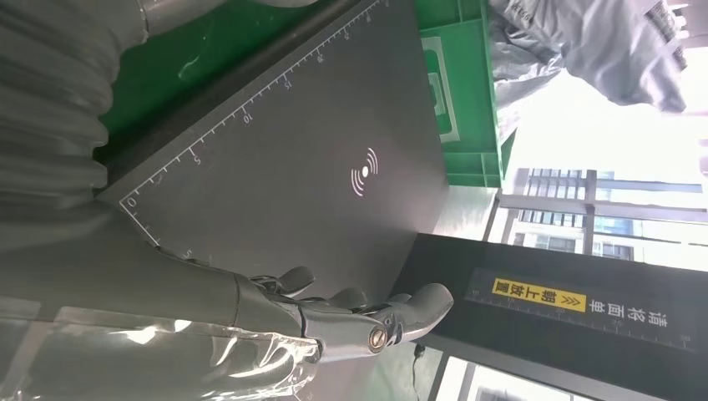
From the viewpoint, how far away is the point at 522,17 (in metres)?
0.422

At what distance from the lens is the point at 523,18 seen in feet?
1.385

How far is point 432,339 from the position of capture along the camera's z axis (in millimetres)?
379

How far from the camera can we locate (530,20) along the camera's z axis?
42.4cm
